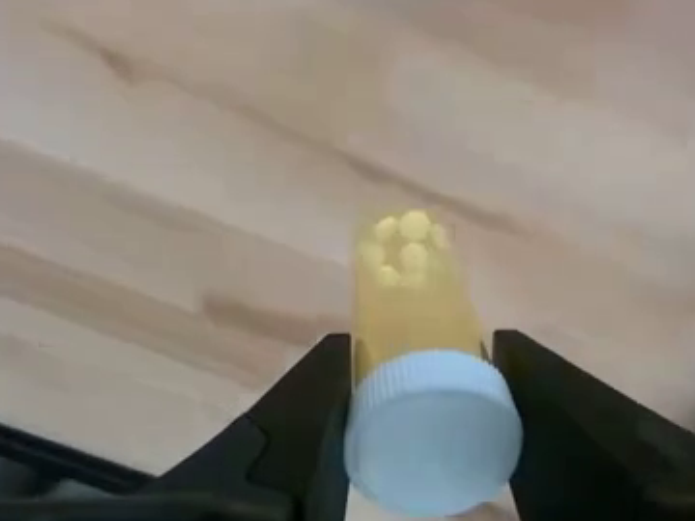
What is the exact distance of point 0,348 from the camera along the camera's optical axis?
0.929 ft

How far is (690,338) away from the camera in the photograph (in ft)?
0.770

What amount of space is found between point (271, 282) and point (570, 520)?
0.608ft

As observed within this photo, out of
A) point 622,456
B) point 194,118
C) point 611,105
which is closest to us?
point 622,456

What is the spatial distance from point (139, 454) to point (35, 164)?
143 mm

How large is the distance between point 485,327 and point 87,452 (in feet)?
0.654

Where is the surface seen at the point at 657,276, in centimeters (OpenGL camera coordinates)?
(11.4, -0.6, -22.6)

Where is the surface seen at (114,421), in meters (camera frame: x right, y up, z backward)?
(-0.107, -0.074, -0.295)

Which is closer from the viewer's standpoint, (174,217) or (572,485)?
(572,485)

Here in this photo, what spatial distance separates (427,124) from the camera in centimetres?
21.3

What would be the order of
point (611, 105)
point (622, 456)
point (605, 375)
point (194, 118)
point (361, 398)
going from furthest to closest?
point (605, 375) > point (194, 118) > point (611, 105) > point (361, 398) > point (622, 456)

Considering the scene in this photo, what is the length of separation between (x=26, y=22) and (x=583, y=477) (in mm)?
224

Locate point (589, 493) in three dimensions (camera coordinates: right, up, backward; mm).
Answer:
(27, -26, -69)

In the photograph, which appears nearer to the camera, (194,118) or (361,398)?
(361,398)

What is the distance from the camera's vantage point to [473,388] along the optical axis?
0.271ft

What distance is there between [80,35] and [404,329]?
17.6cm

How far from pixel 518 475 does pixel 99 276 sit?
211 millimetres

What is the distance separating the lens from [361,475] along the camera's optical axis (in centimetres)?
8.7

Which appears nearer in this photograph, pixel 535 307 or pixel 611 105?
pixel 611 105

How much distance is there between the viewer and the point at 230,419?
0.284 meters

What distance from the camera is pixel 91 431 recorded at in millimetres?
299

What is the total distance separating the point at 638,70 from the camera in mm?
195

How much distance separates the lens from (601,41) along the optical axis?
0.633 feet
